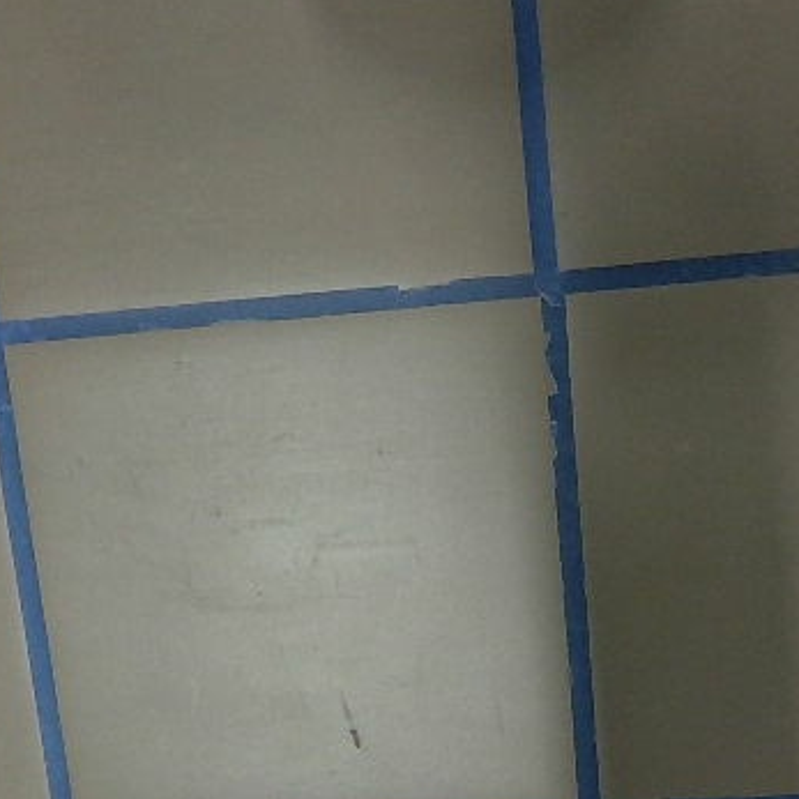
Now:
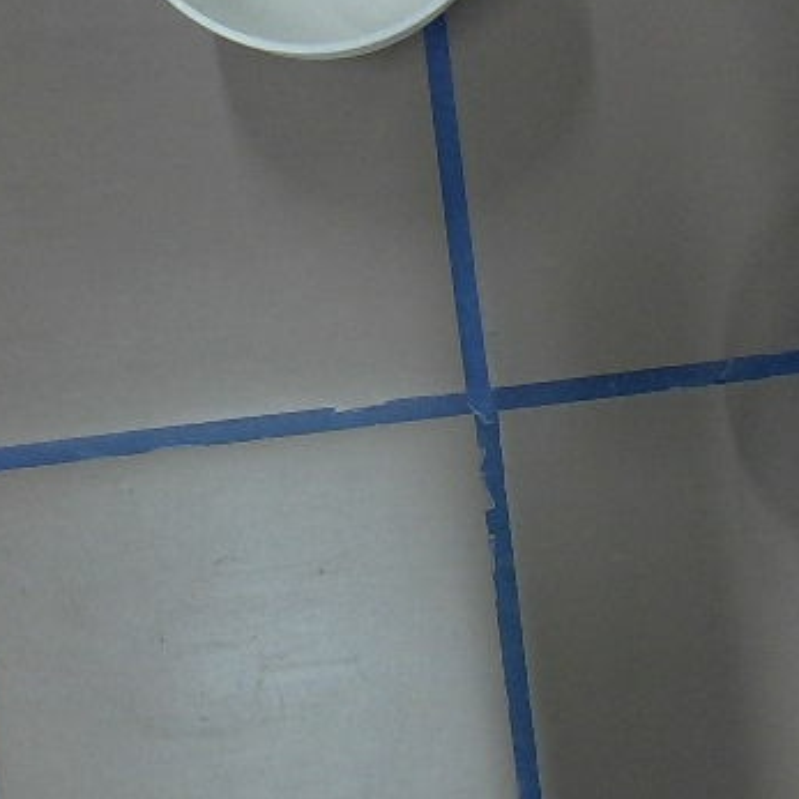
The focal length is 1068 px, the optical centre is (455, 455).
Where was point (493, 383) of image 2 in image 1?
[562, 265]
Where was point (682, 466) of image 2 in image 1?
[753, 356]
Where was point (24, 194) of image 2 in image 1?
[84, 52]
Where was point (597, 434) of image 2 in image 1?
[667, 320]
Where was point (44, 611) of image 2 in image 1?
[103, 482]
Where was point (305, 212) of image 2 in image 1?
[373, 79]
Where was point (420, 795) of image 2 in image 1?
[471, 677]
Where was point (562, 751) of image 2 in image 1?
[615, 640]
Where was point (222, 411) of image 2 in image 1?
[283, 285]
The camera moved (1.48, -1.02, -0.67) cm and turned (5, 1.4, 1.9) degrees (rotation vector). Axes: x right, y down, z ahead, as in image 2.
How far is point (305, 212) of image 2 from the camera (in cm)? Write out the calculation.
In image 1: (373, 79)
Lens distortion: small
Without the rotation = (373, 79) rotated by (-5, -1.4, -1.9) degrees = (339, 183)
Shift in x = 339 - 305 = 34 px
Pixels from centre = 339 - 455 = -116 px
Depth = (focal length × move right - pixels from centre × move ahead) / shift = (1068 × 1.48 - (-116) × (-0.67)) / 34 = (1580.64 - 77.72) / 34 = 1502.92 / 34 = 44.2 cm
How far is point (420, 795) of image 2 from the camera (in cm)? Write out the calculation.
In image 1: (471, 677)
Lens distortion: small
Without the rotation = (471, 677) rotated by (-5, -1.4, -1.9) degrees = (454, 776)
Shift in x = 454 - 420 = 34 px
Pixels from centre = 454 - 455 = -1 px
Depth = (focal length × move right - pixels from centre × move ahead) / shift = (1068 × 1.48 - (-1) × (-0.67)) / 34 = (1580.64 - 0.67) / 34 = 1579.97 / 34 = 46.5 cm
